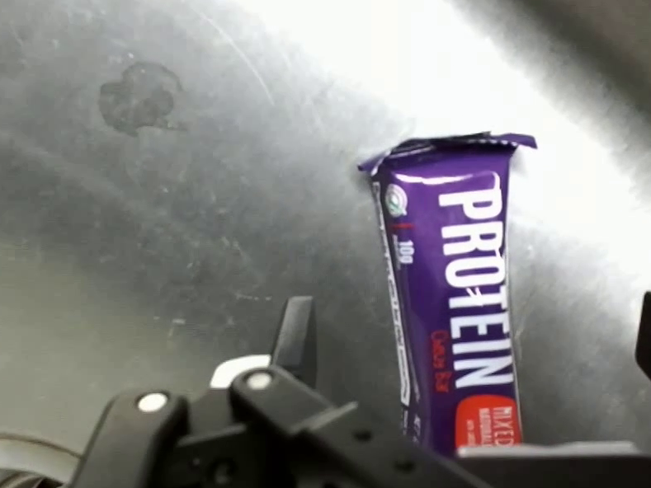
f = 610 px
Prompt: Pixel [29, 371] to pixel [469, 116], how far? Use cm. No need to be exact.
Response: 16 cm

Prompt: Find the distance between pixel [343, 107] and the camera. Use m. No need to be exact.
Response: 0.18 m

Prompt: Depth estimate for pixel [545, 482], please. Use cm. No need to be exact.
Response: 9 cm

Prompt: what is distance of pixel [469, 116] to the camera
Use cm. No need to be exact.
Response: 18 cm

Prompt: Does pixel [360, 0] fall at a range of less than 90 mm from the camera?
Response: no

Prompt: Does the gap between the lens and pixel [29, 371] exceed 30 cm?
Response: no

